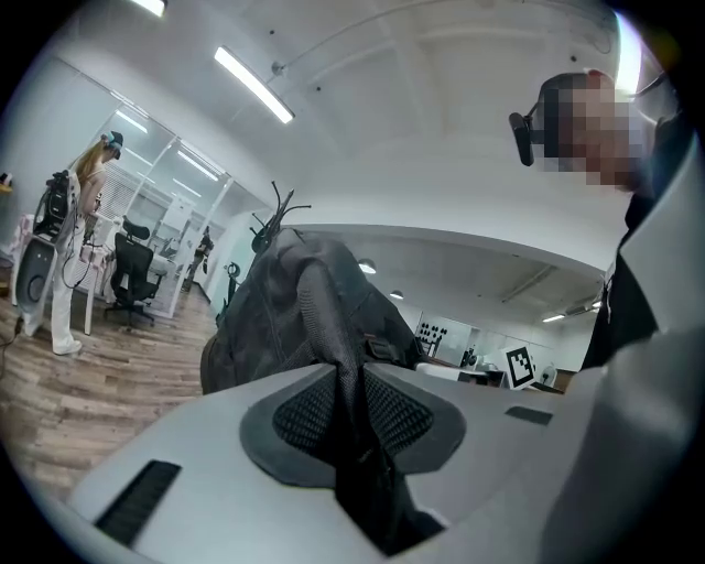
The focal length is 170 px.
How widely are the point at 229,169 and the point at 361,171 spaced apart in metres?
2.097

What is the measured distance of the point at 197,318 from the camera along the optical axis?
91.16 inches

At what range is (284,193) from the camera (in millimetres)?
2883

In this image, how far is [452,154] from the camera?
171.0cm

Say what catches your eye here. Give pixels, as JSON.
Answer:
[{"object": "bag", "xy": [285, 308]}, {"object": "coat rack", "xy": [272, 220]}]

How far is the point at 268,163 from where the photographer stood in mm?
2458

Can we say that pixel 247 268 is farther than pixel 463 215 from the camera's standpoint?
Yes

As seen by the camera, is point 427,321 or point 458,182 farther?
point 427,321

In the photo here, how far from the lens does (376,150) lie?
2277 mm

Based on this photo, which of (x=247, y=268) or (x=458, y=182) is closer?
(x=458, y=182)

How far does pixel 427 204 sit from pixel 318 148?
2190mm

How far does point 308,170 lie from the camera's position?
286.5 centimetres

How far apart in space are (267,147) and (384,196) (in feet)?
7.842

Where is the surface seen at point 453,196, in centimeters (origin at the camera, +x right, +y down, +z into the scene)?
(112.1, -92.9, 152.3)

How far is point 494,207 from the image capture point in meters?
1.285

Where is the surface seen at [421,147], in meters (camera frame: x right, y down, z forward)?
(1.054, -2.001, 1.953)

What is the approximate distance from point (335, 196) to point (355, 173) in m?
0.517

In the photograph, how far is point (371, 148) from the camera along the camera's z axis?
225.5cm
